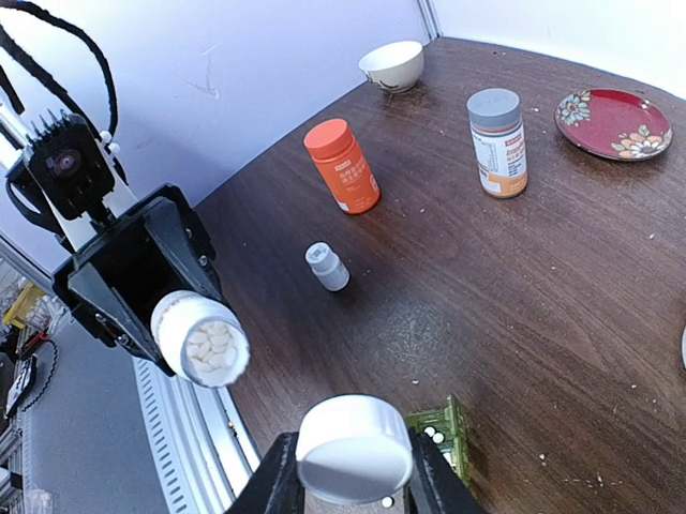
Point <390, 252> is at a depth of 384 millimeters.
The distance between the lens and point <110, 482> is 320 millimeters.
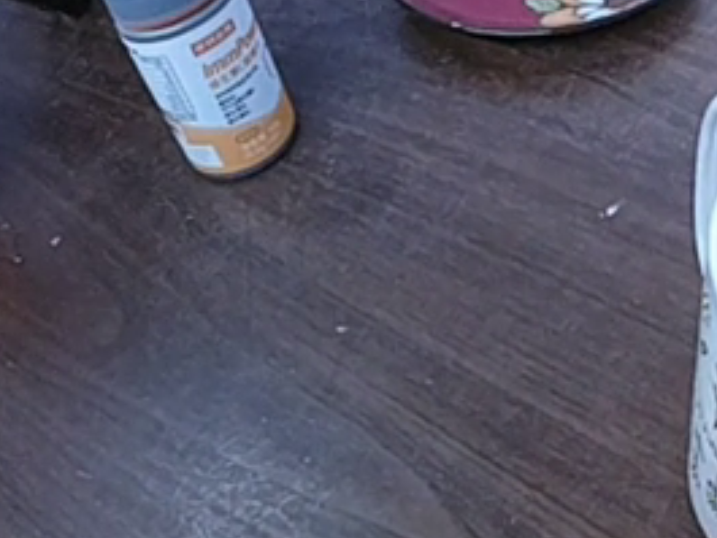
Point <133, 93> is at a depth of 474 millimeters.
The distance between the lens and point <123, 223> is 414 millimeters.
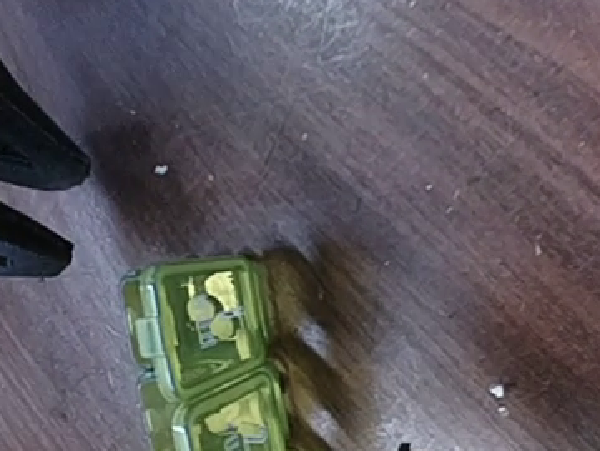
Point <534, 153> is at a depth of 140 millimeters.
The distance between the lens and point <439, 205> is 148 millimeters.
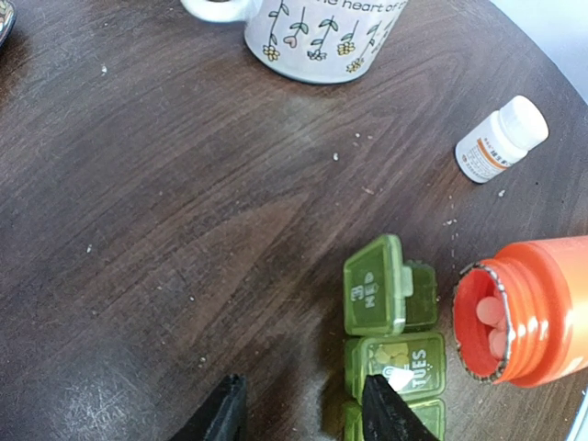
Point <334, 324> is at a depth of 133 millimeters.
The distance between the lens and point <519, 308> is 71 millimeters.
